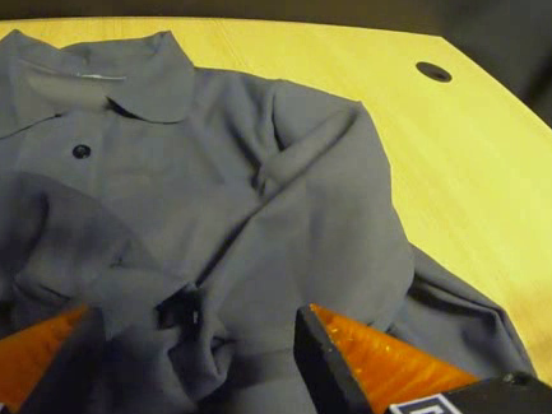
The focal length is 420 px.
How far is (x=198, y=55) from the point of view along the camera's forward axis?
38.9cm

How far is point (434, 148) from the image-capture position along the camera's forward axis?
387 millimetres

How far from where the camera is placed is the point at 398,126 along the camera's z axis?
1.298 feet

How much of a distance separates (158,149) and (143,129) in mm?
29

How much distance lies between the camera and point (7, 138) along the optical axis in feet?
0.851

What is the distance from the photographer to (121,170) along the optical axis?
0.271 m

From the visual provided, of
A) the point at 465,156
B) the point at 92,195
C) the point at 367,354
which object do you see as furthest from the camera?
the point at 465,156

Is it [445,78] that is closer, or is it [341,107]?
[341,107]

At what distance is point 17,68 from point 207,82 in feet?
0.589

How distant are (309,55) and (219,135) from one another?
20.6 cm

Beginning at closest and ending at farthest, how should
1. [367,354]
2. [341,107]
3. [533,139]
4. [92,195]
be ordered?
[367,354]
[92,195]
[341,107]
[533,139]

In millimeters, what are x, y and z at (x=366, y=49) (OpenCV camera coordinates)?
(128, -230, 496)

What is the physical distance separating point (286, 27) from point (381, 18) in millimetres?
158

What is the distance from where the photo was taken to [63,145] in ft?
0.885

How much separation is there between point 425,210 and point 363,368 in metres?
0.239

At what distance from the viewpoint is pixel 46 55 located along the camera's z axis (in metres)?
0.315

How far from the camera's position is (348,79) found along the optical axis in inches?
16.86

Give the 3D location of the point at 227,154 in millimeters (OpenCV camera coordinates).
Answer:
(-36, -44, 300)

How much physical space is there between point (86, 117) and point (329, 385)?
11.26 inches

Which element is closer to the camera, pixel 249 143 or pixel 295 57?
pixel 249 143

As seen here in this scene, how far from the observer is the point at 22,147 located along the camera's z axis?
258 mm

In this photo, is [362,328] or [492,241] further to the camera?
[492,241]

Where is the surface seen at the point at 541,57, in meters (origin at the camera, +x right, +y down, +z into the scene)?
(0.538, -0.287, 0.628)
